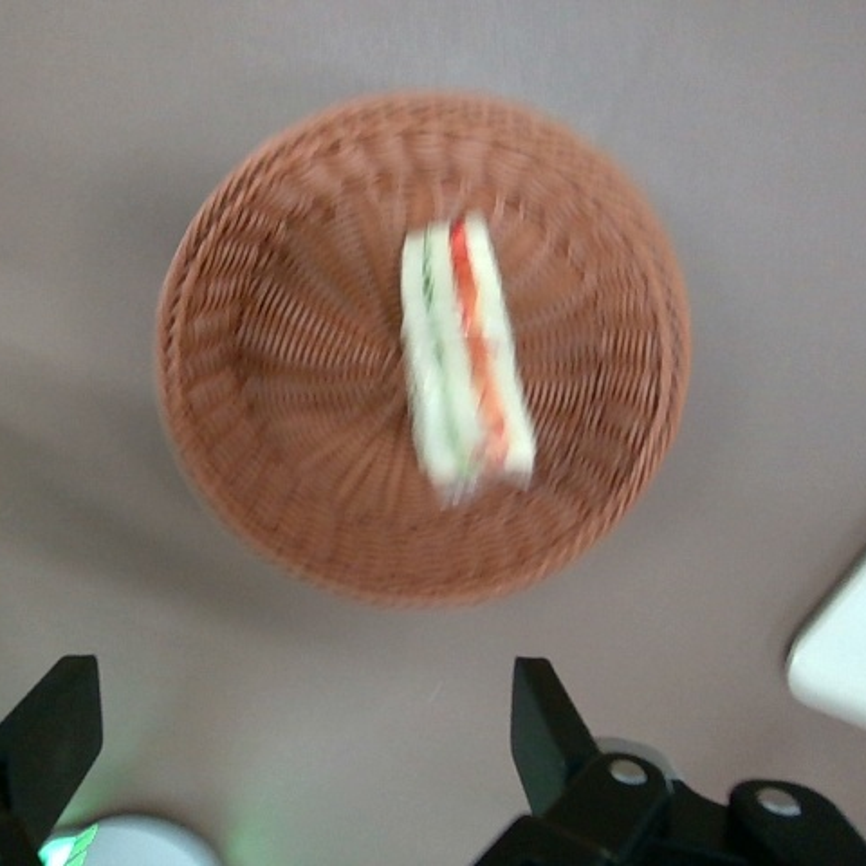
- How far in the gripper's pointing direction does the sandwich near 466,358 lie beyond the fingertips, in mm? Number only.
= 191
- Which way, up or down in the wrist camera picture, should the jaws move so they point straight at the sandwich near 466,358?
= up
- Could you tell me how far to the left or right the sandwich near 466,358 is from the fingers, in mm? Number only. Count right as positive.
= +63
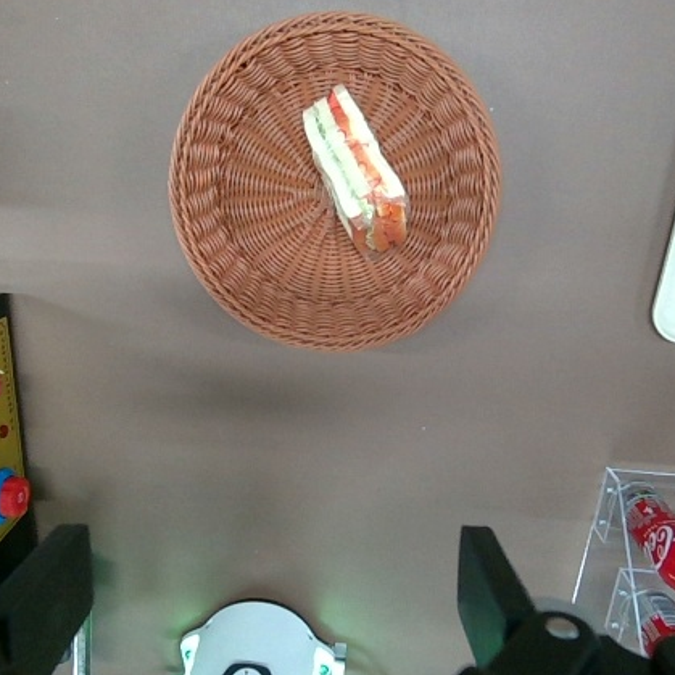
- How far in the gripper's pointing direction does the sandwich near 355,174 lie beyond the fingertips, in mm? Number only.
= 355
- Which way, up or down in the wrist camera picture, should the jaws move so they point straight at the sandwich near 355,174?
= up
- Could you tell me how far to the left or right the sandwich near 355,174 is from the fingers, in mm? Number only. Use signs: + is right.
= +37
